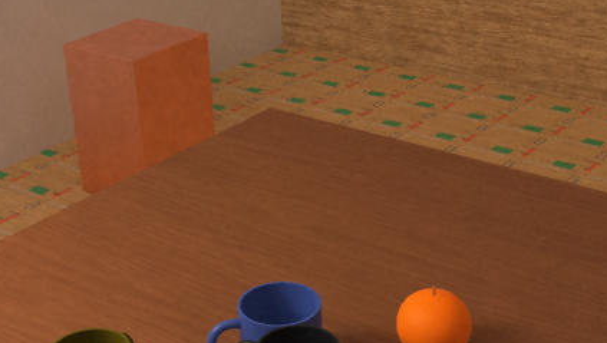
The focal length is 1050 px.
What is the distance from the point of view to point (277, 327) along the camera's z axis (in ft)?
3.44

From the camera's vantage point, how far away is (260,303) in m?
1.14

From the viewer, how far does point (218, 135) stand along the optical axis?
1.72 m

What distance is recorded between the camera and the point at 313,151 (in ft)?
5.40

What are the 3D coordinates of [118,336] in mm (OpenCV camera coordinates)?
(-176, 157, 994)

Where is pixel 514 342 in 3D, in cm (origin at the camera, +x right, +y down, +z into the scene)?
(22.8, 18.5, 116.1)

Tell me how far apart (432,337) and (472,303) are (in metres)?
0.15

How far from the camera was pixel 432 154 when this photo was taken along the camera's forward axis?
1619 millimetres

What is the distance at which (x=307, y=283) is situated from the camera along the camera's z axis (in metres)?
1.29

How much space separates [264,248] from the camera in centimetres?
136.9

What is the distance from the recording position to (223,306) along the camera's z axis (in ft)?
4.09

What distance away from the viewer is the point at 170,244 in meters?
1.39

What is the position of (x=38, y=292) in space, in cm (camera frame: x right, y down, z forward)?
(-32.9, 15.0, 128.9)
